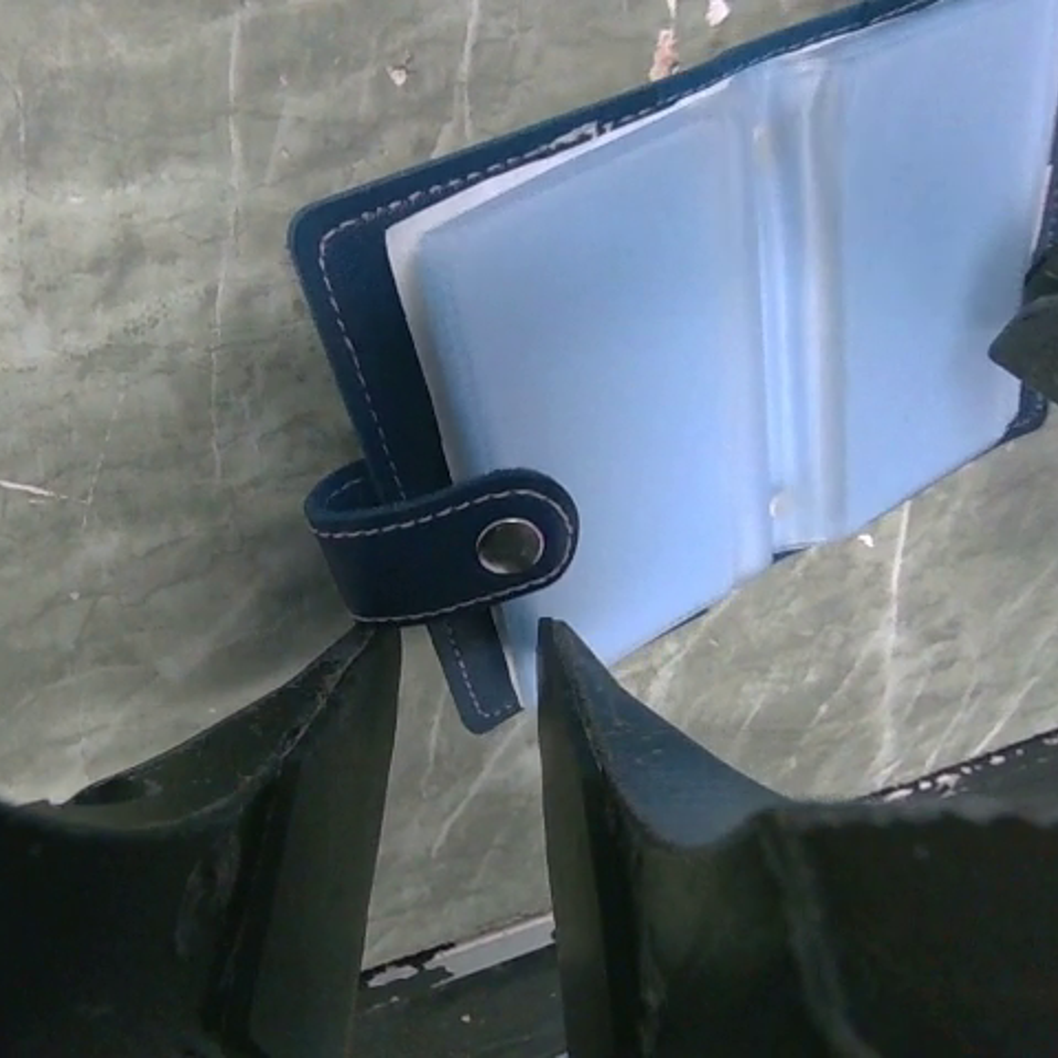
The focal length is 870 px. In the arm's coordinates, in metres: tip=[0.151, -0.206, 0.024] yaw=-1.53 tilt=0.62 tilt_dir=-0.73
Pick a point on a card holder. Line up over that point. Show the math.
Card holder: at (679, 333)
Going straight down, the gripper lands at: (507, 643)
Error right in the picture ≈ 0.031 m
Error up in the picture ≈ 0.051 m
Picture right, in the arm's axes = (cos(yaw), sin(yaw)) = (cos(-1.53), sin(-1.53)) = (0.041, -0.999)
Picture up, in the arm's axes = (-sin(yaw), cos(yaw)) = (0.999, 0.041)
Move = error right × picture right + error up × picture up = 0.031 × (0.041, -0.999) + 0.051 × (0.999, 0.041) = (0.052, -0.029) m
Target = tip + move = (0.151, -0.206) + (0.052, -0.029) = (0.203, -0.235) m
Length of the move = √(0.052² + (-0.029)²) = 0.060 m
Lined up to begin with (within 0.02 m)? 0.060 ≥ 0.02, so no
